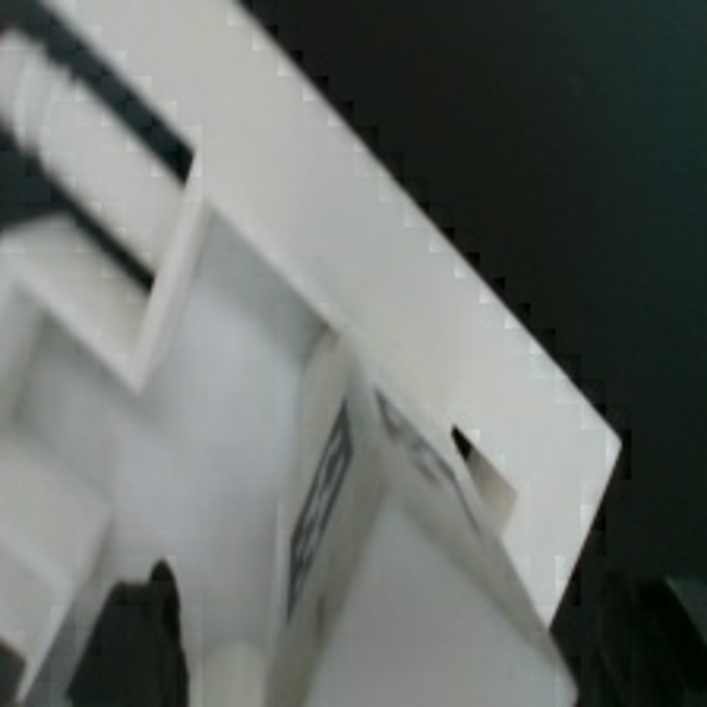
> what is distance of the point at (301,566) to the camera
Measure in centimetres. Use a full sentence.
The point at (301,566) appears at a camera distance of 8.6 centimeters.
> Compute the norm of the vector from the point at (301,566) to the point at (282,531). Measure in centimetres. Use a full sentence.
distance from the point at (301,566) to the point at (282,531) is roughly 2.5 centimeters
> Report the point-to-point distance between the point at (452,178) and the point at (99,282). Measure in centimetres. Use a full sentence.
As the crow flies, the point at (452,178) to the point at (99,282) is 9.8 centimeters.
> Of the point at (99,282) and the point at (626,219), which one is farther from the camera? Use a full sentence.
Given the point at (626,219) and the point at (99,282), the farther one from the lens is the point at (626,219).
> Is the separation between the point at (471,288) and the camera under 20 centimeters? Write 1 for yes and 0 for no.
1
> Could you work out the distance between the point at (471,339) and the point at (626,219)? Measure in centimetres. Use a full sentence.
The real-world distance between the point at (471,339) and the point at (626,219) is approximately 6.5 centimeters.
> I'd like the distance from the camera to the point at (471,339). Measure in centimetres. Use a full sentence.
The camera is separated from the point at (471,339) by 12.4 centimeters.
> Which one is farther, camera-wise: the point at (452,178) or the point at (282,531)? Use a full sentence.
From the camera's viewpoint, the farther of the point at (452,178) and the point at (282,531) is the point at (452,178).
